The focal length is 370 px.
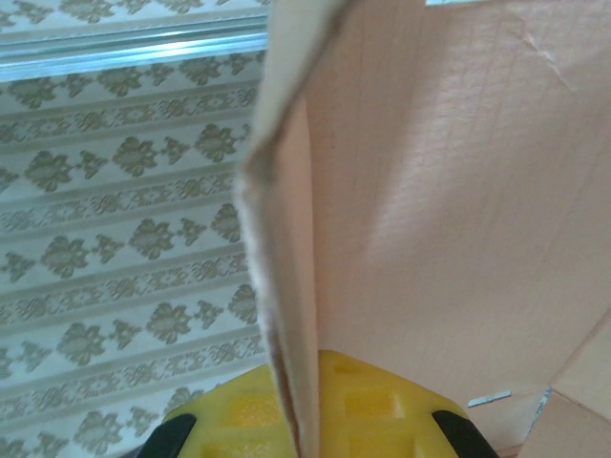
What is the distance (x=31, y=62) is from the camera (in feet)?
1.917

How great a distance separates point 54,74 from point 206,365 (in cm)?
54.5

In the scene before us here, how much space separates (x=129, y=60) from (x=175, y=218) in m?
0.278

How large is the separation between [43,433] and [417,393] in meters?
0.714

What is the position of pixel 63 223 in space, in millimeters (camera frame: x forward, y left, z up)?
(596, 396, 8)

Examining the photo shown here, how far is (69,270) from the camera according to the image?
592 millimetres

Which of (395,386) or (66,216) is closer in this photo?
(395,386)

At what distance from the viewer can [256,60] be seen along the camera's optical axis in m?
0.670

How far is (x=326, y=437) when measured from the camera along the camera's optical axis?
5.8 centimetres

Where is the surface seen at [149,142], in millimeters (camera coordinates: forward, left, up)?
(628, 269, 146)

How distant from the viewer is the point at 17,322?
57.4 cm

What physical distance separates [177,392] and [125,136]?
1.418 feet

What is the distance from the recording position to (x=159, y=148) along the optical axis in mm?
630

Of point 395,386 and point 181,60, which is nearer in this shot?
point 395,386

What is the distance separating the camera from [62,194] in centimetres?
60.0

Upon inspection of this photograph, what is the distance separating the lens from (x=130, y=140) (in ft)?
2.046

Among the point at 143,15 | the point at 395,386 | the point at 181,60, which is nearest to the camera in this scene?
the point at 395,386
